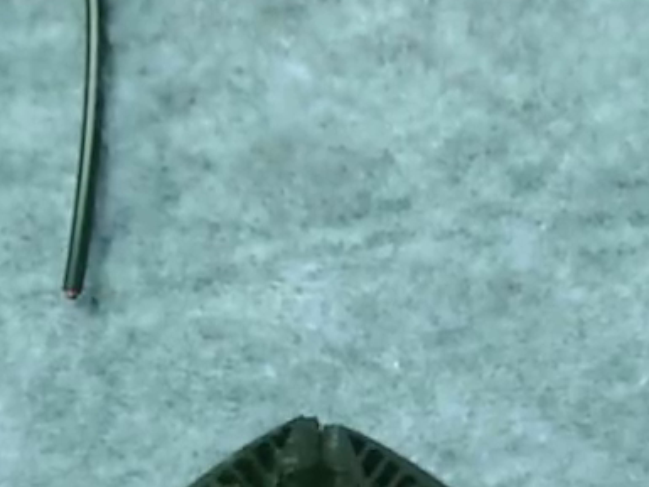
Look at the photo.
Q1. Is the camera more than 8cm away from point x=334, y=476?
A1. Yes

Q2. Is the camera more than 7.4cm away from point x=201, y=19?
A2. Yes

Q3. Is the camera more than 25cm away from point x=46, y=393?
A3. No

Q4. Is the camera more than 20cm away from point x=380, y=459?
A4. No

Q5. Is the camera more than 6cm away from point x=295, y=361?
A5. Yes

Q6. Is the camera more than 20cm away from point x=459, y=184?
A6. No

